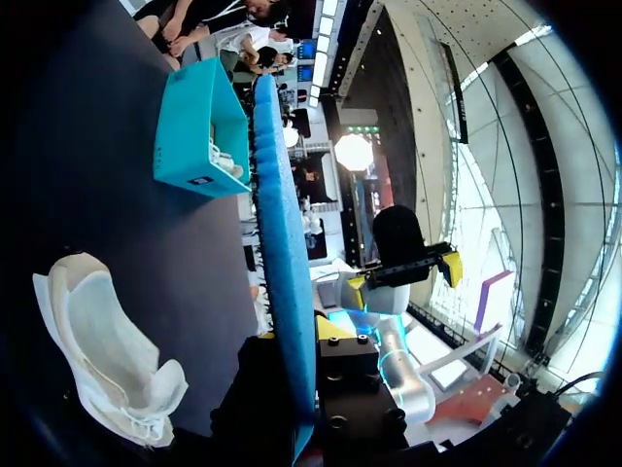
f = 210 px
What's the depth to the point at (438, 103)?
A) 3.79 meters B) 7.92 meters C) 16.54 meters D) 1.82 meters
A

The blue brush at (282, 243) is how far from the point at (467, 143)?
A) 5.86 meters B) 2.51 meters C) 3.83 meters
A

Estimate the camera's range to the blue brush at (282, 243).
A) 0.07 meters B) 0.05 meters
B

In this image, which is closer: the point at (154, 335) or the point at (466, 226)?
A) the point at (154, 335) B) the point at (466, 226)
A

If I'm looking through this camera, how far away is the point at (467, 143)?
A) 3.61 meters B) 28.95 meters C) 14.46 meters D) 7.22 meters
A

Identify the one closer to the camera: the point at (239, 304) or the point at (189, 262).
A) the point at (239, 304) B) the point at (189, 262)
B

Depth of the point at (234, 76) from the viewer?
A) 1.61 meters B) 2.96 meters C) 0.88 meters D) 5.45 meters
A

